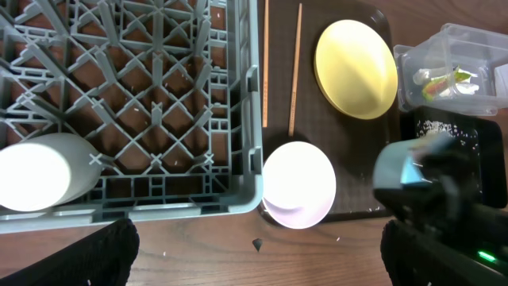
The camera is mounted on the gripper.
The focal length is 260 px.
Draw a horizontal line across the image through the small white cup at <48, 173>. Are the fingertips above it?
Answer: No.
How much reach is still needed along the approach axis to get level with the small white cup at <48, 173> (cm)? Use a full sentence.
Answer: Along the tool axis, the small white cup at <48, 173> sits beyond the tool tip by 11.0 cm.
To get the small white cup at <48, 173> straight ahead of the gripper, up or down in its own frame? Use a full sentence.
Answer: To aim directly at the small white cup at <48, 173>, the end effector must shift, in its own frame, down.
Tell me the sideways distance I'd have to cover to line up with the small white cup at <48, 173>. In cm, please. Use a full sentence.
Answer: The lateral offset of the small white cup at <48, 173> from the gripper fingertips is 17.3 cm to the left.
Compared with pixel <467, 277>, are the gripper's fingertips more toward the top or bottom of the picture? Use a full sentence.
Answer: The gripper's fingertips are nearer the top of the picture than pixel <467, 277>.
